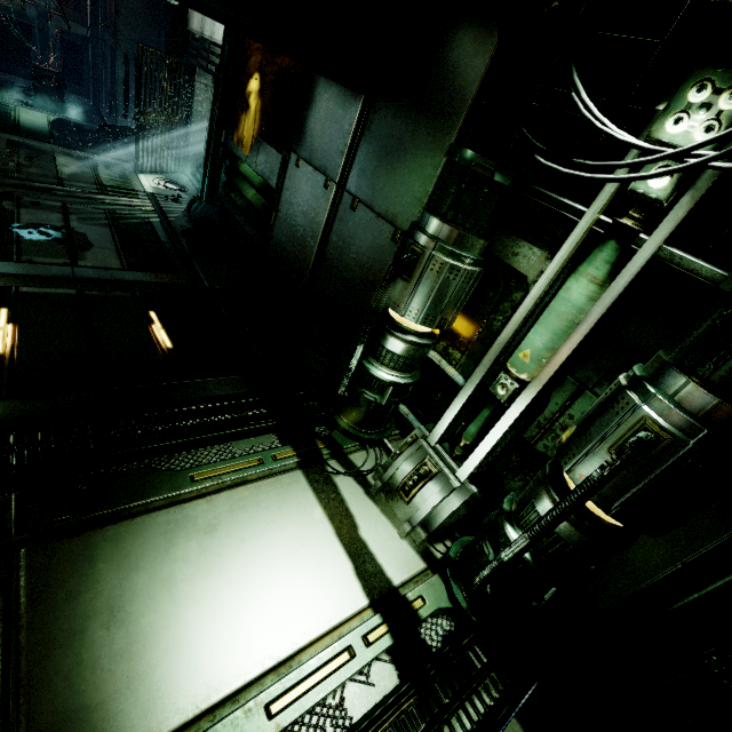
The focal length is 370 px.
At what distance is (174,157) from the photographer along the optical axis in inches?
439

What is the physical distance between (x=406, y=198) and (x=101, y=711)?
4881mm

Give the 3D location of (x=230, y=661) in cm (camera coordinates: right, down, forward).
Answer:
(-86, 187, 232)

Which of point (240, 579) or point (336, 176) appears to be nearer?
point (240, 579)

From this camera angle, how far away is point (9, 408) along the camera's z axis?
3125 mm

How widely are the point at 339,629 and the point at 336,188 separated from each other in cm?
524

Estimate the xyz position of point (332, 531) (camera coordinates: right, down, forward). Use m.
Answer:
(-0.30, 1.48, 3.28)

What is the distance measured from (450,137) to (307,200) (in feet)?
9.33

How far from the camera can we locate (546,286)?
270 centimetres

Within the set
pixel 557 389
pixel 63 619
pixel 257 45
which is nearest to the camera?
pixel 63 619

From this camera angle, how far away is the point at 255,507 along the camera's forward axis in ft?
10.5

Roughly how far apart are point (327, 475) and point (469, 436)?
1.47 metres

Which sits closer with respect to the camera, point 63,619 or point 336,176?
point 63,619

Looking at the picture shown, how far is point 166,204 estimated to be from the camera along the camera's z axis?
30.9 ft

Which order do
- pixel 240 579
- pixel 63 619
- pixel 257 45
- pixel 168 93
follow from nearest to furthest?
pixel 63 619 < pixel 240 579 < pixel 257 45 < pixel 168 93

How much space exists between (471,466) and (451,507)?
0.43 m

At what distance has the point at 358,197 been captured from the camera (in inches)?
196

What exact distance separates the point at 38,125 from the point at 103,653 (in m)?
14.3

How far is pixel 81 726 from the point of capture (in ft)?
6.23

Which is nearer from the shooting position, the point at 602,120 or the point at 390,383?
the point at 602,120

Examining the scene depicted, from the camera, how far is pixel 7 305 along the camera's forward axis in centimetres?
450

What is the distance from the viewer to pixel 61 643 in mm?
2107

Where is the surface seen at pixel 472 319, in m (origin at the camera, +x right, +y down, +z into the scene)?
(1.11, -0.48, 3.79)
